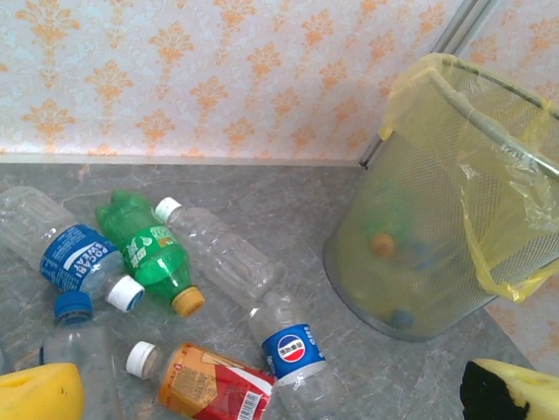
Is this statement false or true: the Pepsi bottle at 293,361 is not to the left of the green bottle at 150,259? Answer: True
Mirror the photo across its vertical centre line. From the green bottle at 150,259, which way is the Pepsi bottle at 293,361 now, right or left? Answer: Left
Scanning the camera image from right to left, does the red-labelled bottle at 214,390 show up later than the gripper? Answer: Yes
If tape were laid horizontally from the left edge of the picture, which would it reach only using more tape, the red-labelled bottle at 214,390 or the Pocari Sweat bottle at 76,259? Answer: The red-labelled bottle
Suppose the Pocari Sweat bottle at 76,259 gets flicked horizontally so it crosses the whole picture before leaving. Does it go left or right? Answer: Right
